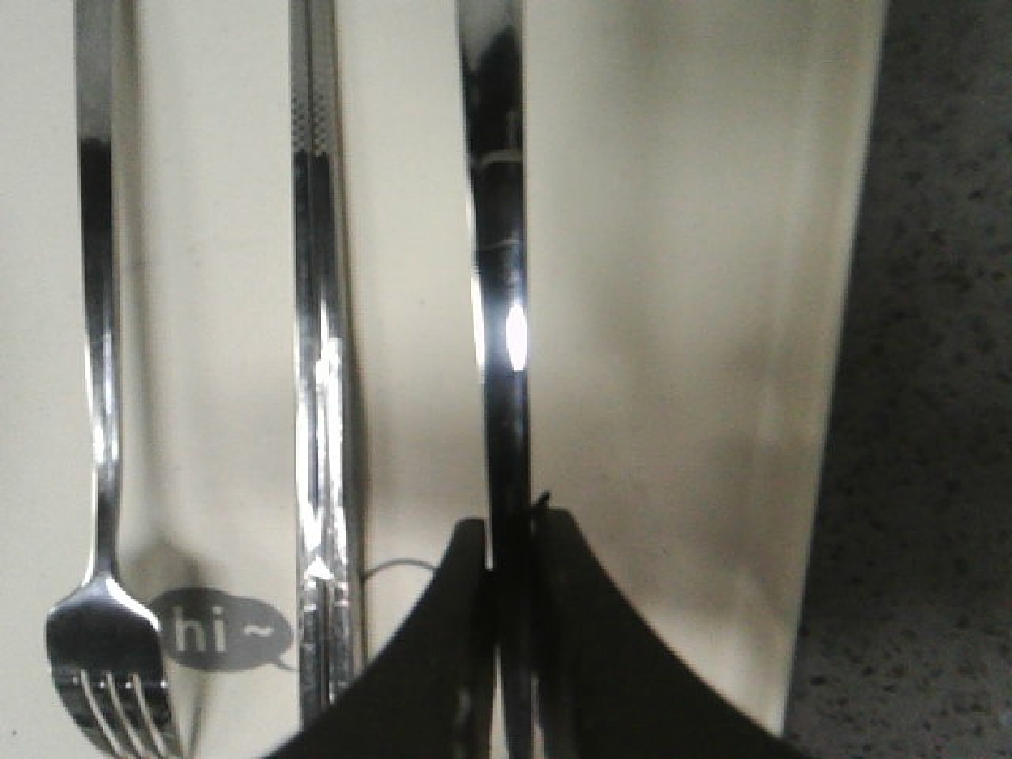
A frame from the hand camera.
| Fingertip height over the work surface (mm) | 41 |
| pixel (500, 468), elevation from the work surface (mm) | 46 |
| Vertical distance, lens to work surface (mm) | 152 |
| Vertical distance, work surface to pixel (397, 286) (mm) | 0 |
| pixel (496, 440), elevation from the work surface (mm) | 46 |
